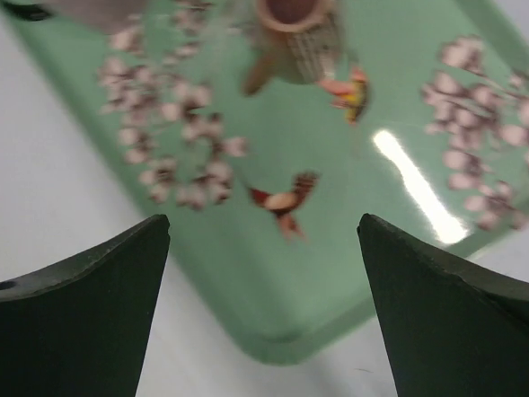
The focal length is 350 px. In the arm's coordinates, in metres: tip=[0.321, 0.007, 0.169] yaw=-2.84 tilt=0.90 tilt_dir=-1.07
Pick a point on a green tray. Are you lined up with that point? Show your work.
Green tray: at (285, 297)
Spot straight below the gripper: (307, 201)
Offset right in the image ≈ -0.020 m
Offset up in the image ≈ -0.081 m
Image right, in the arm's axes = (cos(yaw), sin(yaw)) = (cos(-2.84), sin(-2.84)) = (-0.955, -0.297)
Image up, in the arm's axes = (-sin(yaw), cos(yaw)) = (0.297, -0.955)
Move = offset right × image right + offset up × image up = -0.020 × (-0.955, -0.297) + (-0.081) × (0.297, -0.955) = (-0.005, 0.083) m
Target = tip + move = (0.321, 0.007) + (-0.005, 0.083) = (0.316, 0.090) m
Length of the move = √((-0.005)² + 0.083²) = 0.083 m
Lined up (within 0.02 m)? 0.083 ≥ 0.02, so no
